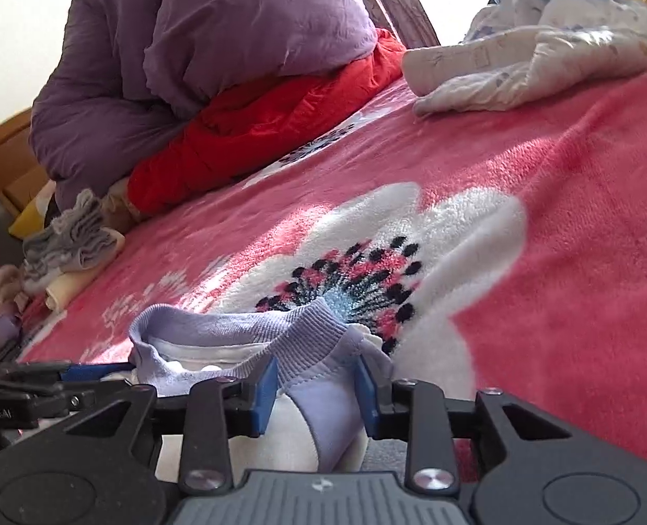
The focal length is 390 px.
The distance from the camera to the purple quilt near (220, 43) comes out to fifty-four centimetres.
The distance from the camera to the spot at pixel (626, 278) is twelve centimetres.
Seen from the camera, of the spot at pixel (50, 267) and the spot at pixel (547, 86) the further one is the spot at pixel (50, 267).
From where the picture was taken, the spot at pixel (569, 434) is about six centimetres away.
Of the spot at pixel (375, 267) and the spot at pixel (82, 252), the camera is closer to the spot at pixel (375, 267).
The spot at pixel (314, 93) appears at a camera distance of sixty-two centimetres.
